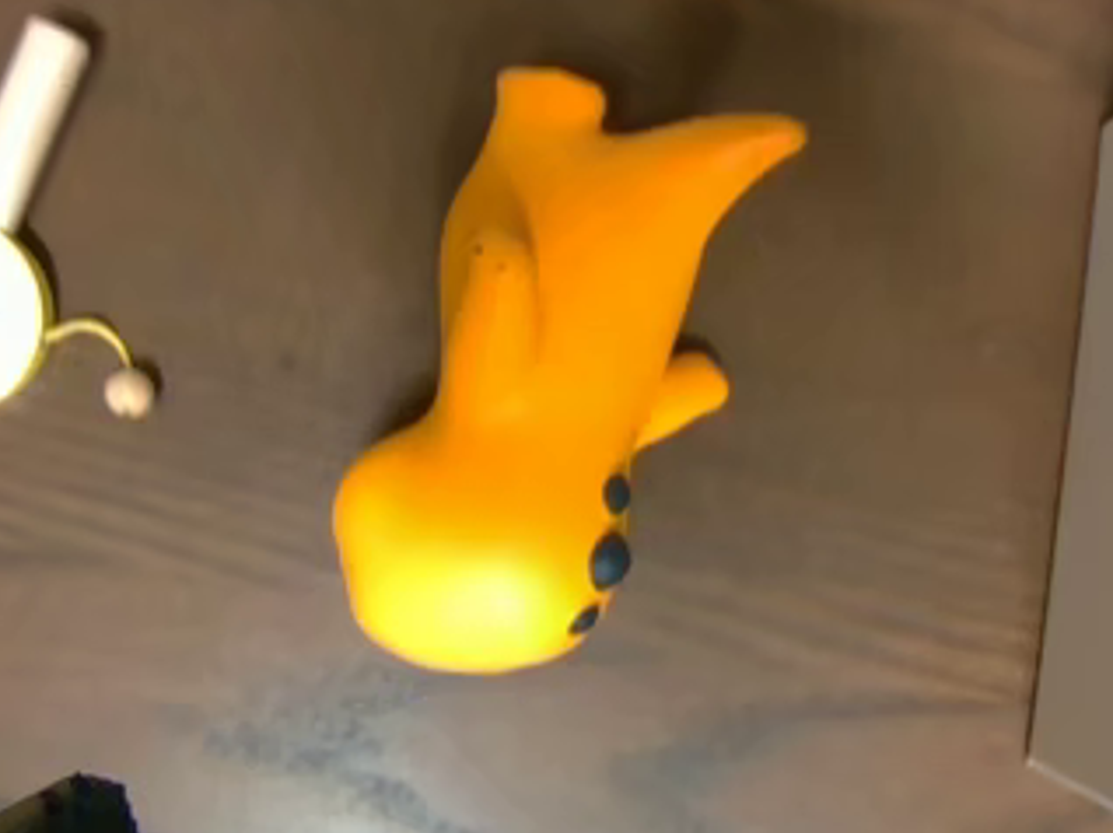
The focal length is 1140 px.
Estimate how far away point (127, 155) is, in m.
0.298
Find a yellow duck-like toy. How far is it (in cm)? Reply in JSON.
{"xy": [484, 502], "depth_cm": 24.5}
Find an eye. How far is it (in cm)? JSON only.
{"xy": [607, 558], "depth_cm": 25.2}
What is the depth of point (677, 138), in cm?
25.8
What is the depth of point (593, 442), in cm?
25.0
